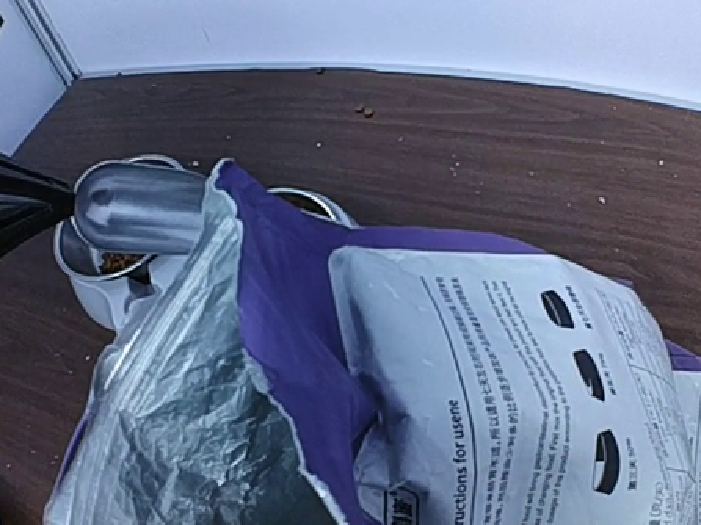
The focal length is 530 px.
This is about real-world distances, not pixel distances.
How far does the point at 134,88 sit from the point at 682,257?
0.712 metres

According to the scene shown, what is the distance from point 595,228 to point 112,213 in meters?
0.369

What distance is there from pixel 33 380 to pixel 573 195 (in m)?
0.521

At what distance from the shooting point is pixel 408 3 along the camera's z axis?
544 millimetres

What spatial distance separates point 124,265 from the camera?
1.444 ft

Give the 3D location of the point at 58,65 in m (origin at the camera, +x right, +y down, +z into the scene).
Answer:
(-0.495, -0.337, 0.769)

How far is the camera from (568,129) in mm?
489

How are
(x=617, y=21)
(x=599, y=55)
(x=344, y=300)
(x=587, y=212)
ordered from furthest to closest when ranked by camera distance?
(x=599, y=55) → (x=617, y=21) → (x=587, y=212) → (x=344, y=300)

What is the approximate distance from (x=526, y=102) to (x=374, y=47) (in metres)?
0.198

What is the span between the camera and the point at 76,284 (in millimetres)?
425

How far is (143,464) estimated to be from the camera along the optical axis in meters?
0.149

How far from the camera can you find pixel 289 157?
1.753 feet

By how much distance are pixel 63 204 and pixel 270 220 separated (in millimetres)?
199

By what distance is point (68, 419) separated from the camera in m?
0.399

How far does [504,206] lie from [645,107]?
0.727ft

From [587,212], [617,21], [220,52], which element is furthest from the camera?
[220,52]

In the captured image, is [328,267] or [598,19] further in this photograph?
[598,19]

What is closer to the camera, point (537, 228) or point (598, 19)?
point (537, 228)

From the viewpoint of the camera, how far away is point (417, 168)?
490 millimetres

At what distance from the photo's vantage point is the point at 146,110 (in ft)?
2.142

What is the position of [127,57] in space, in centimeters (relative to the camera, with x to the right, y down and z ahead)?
(-34.6, -31.9, 73.6)

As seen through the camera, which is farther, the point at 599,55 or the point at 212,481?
the point at 599,55

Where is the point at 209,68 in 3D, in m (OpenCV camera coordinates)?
(-0.196, -0.269, 0.686)
